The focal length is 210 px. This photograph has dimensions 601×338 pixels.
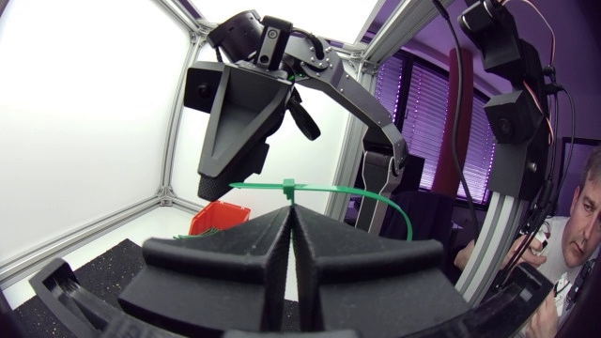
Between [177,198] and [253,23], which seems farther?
[177,198]

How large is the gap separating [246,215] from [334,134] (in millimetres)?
443

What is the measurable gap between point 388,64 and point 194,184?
2.59 m

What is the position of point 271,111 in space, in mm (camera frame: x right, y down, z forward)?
(-12, -26, 131)

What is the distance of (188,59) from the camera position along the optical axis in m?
0.77

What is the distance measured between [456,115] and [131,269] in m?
0.69

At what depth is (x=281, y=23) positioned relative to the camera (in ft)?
0.41

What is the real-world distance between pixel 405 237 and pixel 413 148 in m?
1.97

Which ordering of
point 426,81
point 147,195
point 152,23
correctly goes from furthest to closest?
point 426,81 > point 147,195 > point 152,23

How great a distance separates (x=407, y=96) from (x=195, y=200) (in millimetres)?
2535

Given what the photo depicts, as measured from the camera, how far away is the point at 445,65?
82.55 inches

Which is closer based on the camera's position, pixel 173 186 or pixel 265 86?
pixel 265 86

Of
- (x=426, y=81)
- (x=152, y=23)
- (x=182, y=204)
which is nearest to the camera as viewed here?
(x=152, y=23)

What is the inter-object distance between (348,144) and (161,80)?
0.76 metres

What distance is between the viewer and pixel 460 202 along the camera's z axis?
2.32m

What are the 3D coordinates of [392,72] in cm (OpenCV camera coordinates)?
(129.9, -103.3, 237.8)

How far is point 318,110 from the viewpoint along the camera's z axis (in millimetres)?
801

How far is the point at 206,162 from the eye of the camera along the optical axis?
0.10 m

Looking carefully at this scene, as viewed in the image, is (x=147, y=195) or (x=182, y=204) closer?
(x=147, y=195)

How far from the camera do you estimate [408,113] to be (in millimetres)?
2466

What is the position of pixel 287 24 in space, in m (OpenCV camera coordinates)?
(-0.003, -0.086, 0.124)

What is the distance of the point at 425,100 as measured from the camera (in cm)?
244.9

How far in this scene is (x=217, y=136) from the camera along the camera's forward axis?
0.374ft
